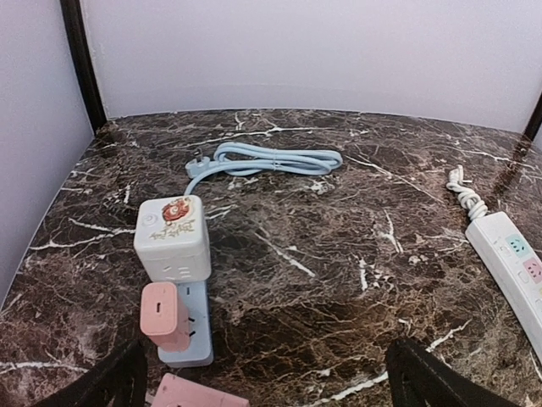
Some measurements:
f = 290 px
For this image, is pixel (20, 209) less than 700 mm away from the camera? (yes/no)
yes

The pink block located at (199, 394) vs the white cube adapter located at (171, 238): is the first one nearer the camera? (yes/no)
yes

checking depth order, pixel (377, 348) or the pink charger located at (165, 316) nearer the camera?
The pink charger located at (165, 316) is nearer the lens.

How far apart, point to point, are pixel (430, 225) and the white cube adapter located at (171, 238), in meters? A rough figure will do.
Best guess: 0.32 m.

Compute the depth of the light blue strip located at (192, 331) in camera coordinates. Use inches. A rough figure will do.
Roughly 9 in.

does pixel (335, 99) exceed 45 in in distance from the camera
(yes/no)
no

